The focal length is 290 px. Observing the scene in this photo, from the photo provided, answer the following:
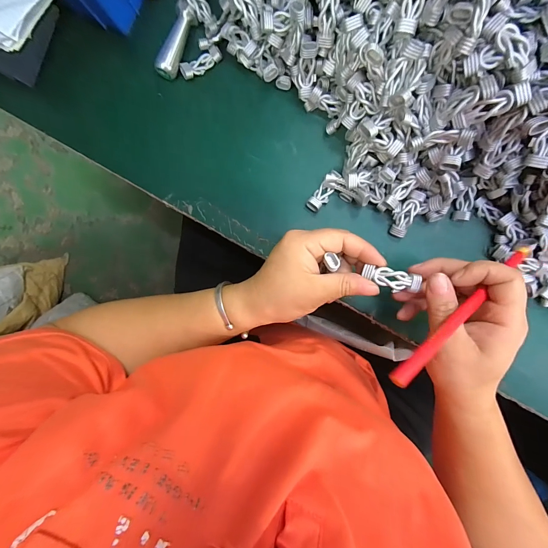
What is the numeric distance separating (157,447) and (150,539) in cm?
3.4

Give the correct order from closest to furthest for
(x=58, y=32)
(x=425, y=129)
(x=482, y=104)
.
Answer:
(x=482, y=104) → (x=425, y=129) → (x=58, y=32)

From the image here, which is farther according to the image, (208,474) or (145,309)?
(145,309)

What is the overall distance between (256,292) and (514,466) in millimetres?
254

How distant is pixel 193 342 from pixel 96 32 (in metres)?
0.345

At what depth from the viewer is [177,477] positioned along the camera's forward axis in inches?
5.57

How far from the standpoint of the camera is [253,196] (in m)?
0.309

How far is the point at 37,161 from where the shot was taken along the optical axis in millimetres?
1089

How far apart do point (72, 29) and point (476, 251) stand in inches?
19.29

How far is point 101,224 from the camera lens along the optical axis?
3.602 ft

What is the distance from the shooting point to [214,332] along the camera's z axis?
250 mm

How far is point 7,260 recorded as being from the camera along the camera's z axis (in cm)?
119.5

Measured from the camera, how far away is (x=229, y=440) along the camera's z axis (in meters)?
0.172

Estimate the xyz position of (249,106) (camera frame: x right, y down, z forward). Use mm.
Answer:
(-26, -176, 302)

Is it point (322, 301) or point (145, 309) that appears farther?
point (145, 309)

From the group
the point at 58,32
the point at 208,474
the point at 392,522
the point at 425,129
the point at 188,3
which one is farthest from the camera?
the point at 58,32

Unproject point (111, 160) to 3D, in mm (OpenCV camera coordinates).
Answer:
(-183, -127, 323)

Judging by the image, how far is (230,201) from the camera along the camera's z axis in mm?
312

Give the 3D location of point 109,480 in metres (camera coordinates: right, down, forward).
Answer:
(-0.072, 0.090, 0.125)

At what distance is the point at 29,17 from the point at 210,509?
34.6 centimetres

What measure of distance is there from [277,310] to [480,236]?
0.222 metres

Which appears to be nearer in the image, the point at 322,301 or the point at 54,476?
the point at 54,476

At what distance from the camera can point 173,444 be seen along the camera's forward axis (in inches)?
6.08
